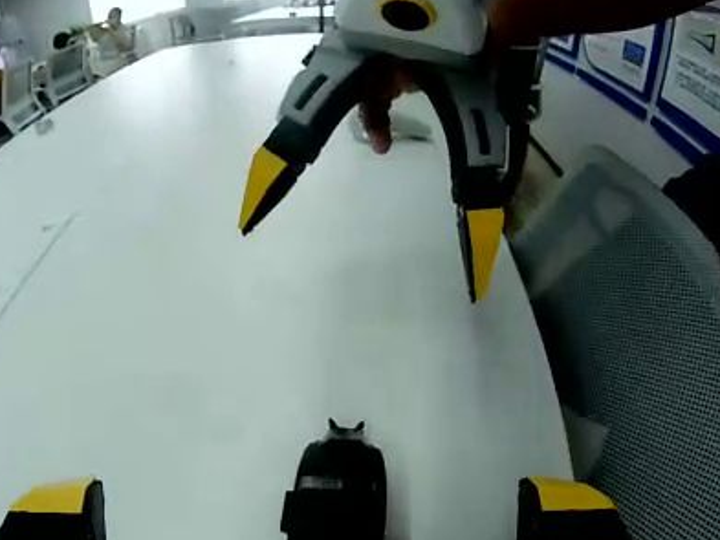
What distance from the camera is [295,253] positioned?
15.40 inches

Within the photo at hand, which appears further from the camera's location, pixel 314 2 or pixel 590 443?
pixel 314 2

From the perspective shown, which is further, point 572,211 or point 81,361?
point 572,211

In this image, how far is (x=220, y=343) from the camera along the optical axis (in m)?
0.30

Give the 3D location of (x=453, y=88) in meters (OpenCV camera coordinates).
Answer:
(0.052, -0.099, 0.193)

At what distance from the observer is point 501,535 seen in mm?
199

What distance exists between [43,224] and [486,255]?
57.7cm

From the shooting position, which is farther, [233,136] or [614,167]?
[233,136]

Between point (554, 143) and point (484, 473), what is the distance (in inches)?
97.65

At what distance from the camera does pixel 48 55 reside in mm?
2286

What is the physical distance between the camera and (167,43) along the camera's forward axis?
4.18 m

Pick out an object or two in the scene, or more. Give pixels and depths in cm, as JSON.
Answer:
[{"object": "tape measure", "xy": [334, 513], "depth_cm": 14.3}]

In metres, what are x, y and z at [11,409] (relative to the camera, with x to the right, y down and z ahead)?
(-0.306, 0.118, 0.226)

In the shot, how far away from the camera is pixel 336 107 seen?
0.21 meters

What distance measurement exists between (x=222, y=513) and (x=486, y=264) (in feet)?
0.72

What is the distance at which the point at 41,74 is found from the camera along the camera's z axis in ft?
7.02

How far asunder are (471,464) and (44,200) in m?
0.69

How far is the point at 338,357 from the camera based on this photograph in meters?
0.30
